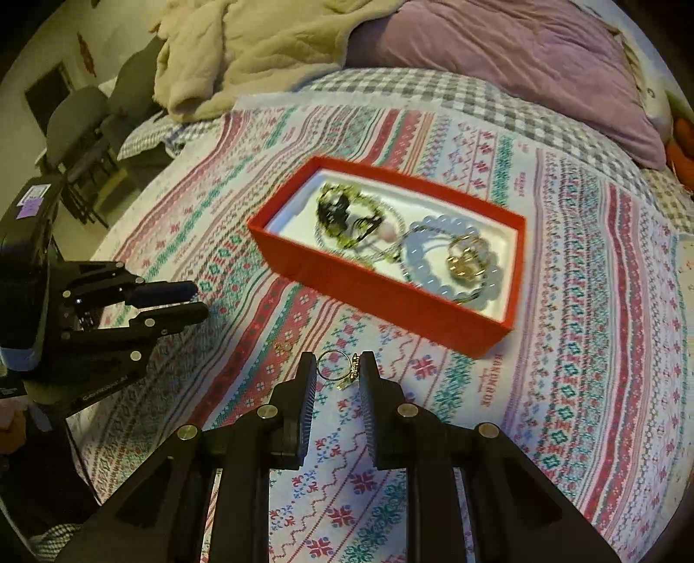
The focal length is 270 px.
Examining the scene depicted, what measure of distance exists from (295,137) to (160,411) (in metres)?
0.39

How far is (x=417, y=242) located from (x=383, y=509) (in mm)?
186

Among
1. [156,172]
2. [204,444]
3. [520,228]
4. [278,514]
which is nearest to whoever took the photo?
[204,444]

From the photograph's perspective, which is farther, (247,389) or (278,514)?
(247,389)

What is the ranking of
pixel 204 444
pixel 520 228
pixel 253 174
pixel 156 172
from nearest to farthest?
pixel 204 444
pixel 520 228
pixel 253 174
pixel 156 172

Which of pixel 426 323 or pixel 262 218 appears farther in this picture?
pixel 262 218

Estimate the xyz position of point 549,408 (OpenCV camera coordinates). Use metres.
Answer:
(0.154, 0.085, 0.137)

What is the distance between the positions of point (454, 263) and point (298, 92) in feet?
1.42

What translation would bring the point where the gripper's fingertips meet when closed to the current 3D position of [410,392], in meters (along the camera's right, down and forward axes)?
(0.046, 0.031, 0.040)

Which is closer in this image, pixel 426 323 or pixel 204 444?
pixel 204 444

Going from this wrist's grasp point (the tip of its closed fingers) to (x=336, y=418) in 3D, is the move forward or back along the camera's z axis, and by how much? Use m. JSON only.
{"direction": "forward", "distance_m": 0.038}

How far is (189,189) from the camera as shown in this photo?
1.160 ft

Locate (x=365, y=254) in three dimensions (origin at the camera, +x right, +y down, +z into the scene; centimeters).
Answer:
(1.8, -2.7, 18.5)

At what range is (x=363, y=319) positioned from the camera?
19.9 centimetres

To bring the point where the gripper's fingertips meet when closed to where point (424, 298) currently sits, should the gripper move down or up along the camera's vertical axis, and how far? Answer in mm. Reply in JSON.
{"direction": "up", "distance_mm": 33}

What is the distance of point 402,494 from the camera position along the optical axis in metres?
0.13

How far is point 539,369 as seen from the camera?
0.508ft

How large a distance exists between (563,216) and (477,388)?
0.717ft

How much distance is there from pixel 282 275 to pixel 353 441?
5.77 inches

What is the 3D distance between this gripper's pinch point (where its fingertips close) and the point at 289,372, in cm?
7.3

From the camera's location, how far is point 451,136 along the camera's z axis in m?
0.27

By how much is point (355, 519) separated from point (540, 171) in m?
0.39

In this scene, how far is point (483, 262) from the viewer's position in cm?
16.6

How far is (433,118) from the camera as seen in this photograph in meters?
0.28

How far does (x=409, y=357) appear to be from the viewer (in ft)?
0.59

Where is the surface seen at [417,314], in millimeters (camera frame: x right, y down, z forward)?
(49, 14, 163)

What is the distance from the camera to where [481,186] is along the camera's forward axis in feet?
0.81
